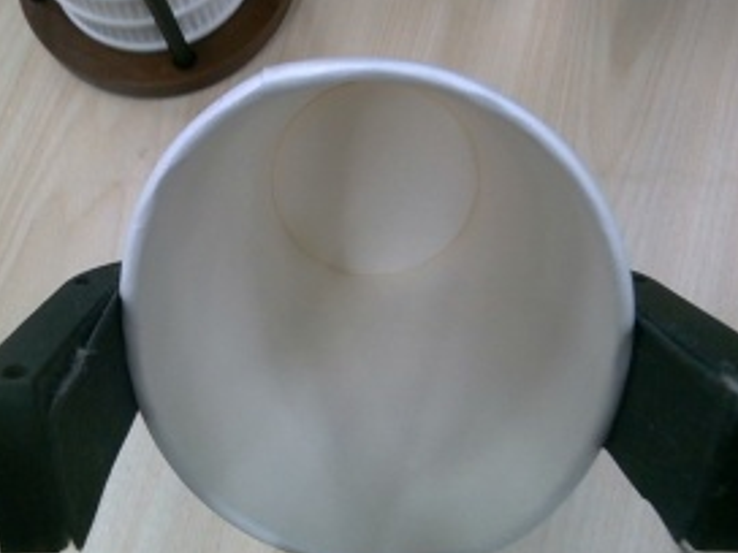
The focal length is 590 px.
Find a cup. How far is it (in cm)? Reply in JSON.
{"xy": [378, 277], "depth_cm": 15.5}
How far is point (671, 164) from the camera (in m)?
0.210
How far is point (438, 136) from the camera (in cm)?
13.3
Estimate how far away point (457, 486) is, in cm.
9.3
